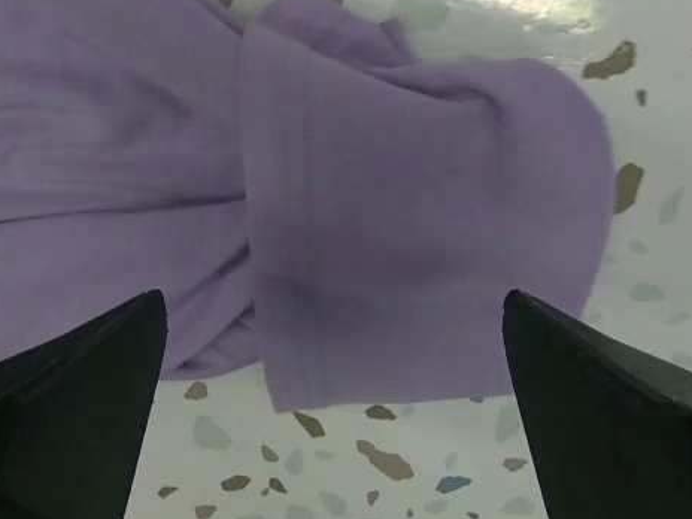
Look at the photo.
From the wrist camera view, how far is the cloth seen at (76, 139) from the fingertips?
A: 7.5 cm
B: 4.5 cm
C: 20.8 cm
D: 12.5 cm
D

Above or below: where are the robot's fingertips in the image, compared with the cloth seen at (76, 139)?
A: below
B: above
A

